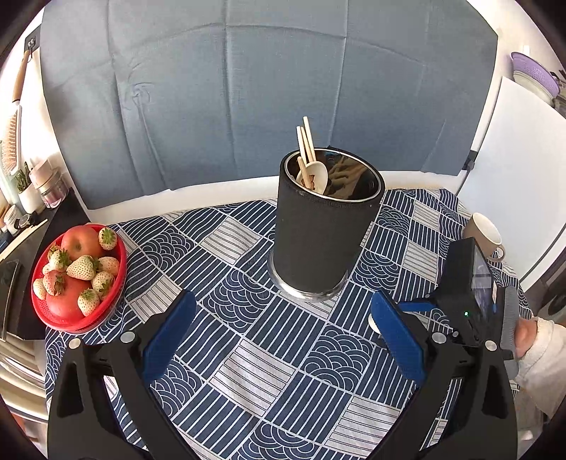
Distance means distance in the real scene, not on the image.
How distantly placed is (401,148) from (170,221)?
1.828ft

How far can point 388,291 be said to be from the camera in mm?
293

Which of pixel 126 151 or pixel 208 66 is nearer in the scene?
pixel 208 66

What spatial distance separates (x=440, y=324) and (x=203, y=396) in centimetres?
34.5

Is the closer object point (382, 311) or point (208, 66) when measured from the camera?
point (382, 311)

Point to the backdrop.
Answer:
[248, 88]

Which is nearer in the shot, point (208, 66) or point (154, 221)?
point (208, 66)

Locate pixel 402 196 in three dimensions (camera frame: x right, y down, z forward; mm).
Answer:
(281, -80, 452)

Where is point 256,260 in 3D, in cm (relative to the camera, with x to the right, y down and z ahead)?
(-3.9, 4.4, 32.1)

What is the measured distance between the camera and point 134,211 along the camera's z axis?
39.5cm

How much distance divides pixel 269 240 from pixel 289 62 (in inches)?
12.08

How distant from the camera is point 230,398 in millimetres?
183

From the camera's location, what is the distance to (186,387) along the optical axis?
0.18 meters

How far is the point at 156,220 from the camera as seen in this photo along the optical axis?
0.35m

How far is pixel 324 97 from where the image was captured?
1.140 feet

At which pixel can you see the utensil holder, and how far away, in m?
[325,230], 0.194 m

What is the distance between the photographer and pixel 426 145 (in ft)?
1.58

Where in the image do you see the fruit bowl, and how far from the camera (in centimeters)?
(113, 304), 19.5 centimeters

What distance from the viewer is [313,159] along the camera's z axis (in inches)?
8.86

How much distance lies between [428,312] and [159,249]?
0.44 m
